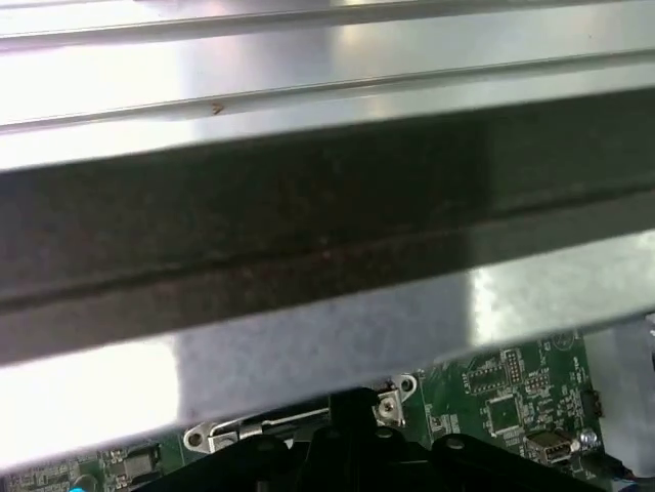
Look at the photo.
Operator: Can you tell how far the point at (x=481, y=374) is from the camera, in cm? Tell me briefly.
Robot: Roughly 19.1 centimetres.
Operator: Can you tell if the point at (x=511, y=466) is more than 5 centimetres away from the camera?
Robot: Yes.
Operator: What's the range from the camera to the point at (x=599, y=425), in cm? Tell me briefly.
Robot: Around 20.2 centimetres.
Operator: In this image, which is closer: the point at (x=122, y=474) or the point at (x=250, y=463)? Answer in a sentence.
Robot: The nearer one is the point at (x=250, y=463).
